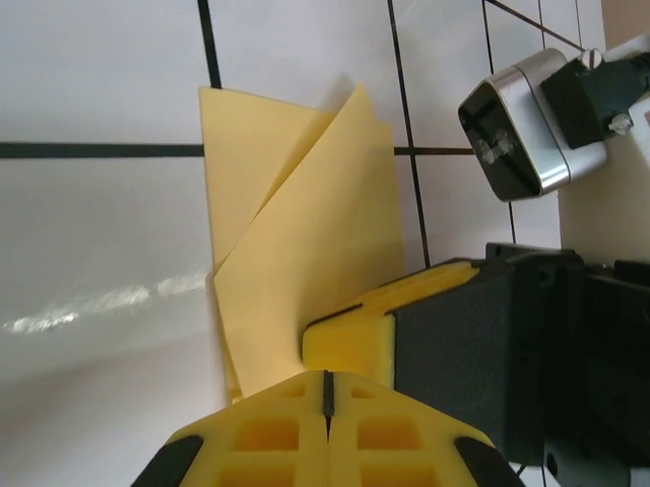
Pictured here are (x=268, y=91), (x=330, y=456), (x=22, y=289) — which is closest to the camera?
(x=330, y=456)

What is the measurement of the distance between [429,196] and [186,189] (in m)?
0.125

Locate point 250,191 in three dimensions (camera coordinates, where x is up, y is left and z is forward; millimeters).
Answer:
(18, 24, 135)

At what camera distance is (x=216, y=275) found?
125 millimetres

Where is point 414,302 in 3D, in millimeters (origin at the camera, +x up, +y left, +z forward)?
(-16, -26, 115)

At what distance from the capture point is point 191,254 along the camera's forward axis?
0.394ft

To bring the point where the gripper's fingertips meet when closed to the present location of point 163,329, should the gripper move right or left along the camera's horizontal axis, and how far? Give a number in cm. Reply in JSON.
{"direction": "left", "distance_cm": 4.7}

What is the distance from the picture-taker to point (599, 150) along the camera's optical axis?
116 millimetres

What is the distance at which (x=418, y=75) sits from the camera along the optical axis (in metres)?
0.203

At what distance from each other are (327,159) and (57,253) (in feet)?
0.319

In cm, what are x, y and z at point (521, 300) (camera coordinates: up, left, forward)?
(-1.6, -5.7, 11.5)

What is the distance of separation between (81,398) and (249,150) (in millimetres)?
86

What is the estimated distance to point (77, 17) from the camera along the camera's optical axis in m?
0.103

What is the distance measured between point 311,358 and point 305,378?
5.5 centimetres

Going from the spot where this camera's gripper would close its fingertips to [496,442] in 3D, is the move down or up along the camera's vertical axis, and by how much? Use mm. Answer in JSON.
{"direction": "down", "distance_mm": 24}

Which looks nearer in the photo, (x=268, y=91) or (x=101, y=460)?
(x=101, y=460)

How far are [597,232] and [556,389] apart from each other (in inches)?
2.00

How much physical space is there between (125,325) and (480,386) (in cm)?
10.0

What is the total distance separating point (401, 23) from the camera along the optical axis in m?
0.197

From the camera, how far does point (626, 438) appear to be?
0.314ft

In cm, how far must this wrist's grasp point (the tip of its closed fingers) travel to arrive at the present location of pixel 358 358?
3.0

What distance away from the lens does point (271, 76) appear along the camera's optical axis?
5.64 inches

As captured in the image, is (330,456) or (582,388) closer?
(330,456)

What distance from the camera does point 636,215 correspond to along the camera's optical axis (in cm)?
11.3

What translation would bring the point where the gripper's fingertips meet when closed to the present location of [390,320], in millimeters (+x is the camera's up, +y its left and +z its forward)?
(13, -18, 21)

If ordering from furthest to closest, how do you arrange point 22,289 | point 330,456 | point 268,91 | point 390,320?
point 268,91 → point 390,320 → point 22,289 → point 330,456

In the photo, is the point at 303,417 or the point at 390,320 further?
the point at 390,320
